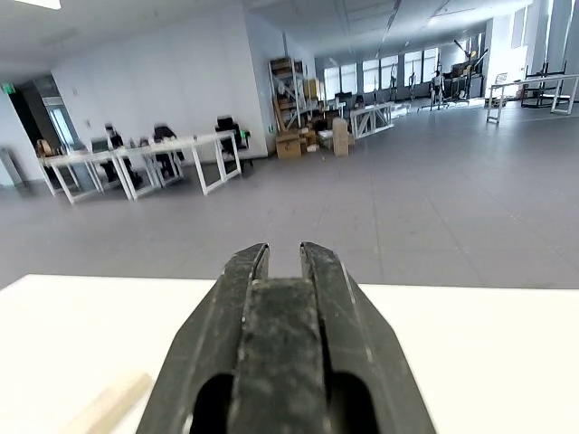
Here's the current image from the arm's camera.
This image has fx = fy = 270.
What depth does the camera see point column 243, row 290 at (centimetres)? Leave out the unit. 6.8
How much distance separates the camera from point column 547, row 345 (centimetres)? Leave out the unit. 31.6
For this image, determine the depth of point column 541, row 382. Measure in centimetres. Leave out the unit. 27.9
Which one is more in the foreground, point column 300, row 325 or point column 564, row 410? point column 300, row 325
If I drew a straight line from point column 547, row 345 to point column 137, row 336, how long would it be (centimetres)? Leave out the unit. 57.0
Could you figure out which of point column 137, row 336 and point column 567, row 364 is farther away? point column 137, row 336
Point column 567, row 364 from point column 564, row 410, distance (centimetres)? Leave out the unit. 6.3
